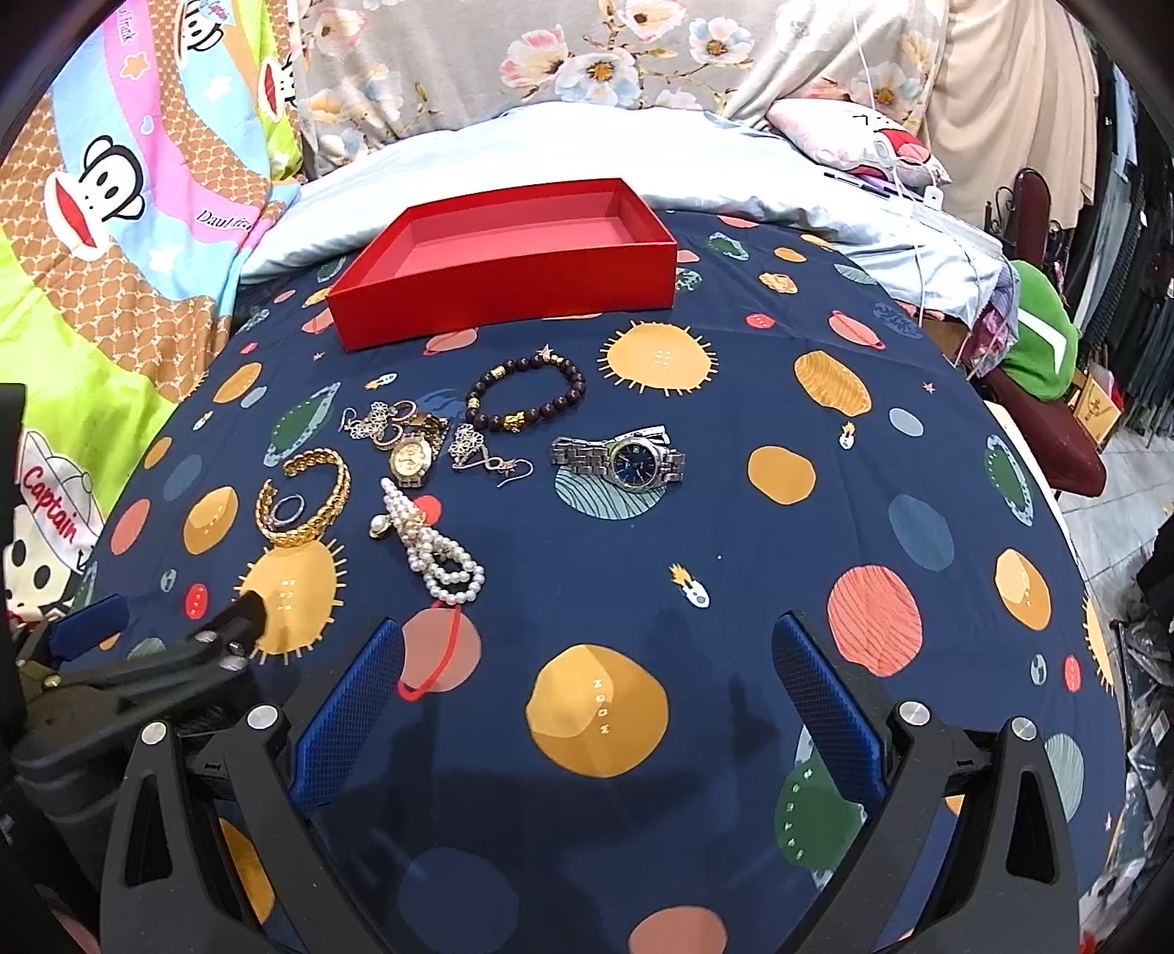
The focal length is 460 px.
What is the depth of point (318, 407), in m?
0.249
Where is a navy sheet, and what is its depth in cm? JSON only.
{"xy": [605, 776], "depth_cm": 12.6}
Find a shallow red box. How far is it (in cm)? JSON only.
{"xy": [430, 260], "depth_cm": 39.1}
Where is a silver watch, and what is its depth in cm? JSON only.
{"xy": [637, 459], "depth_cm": 19.5}
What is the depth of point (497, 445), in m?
0.220
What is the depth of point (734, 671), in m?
0.145
